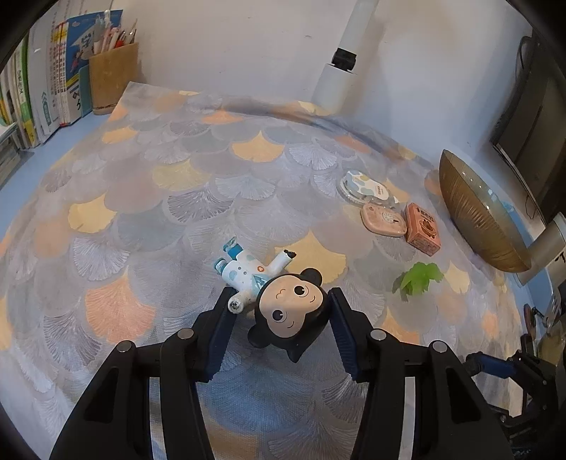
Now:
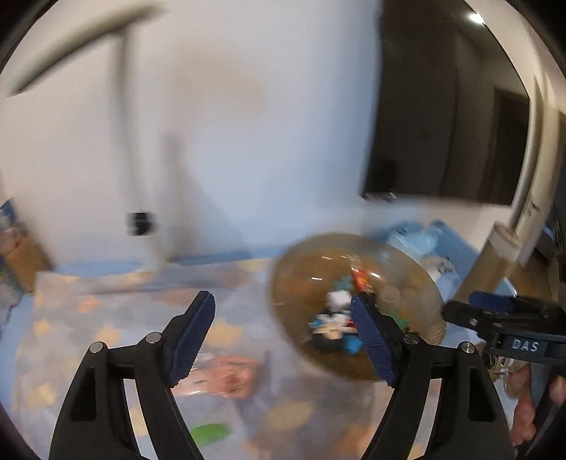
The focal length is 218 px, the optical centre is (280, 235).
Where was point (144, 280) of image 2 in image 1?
[319, 113]
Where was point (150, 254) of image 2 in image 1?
[339, 92]
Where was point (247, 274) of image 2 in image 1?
[402, 157]
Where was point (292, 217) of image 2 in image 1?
[431, 135]
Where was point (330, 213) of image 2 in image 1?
[453, 148]
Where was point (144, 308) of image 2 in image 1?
[317, 137]
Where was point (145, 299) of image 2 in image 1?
[316, 131]
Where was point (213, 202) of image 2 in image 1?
[386, 88]
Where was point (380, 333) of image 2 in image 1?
on the gripper
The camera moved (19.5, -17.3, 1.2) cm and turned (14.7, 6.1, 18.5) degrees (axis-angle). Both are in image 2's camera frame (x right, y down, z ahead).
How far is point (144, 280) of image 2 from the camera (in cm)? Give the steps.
Match in image 1: (319, 113)
Lens distortion: too large to triangulate
Depth by eye ≈ 29.2 cm
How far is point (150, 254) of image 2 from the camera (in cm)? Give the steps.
Match in image 1: (339, 92)
Lens distortion: too large to triangulate
Depth by eye ≈ 29.0 cm
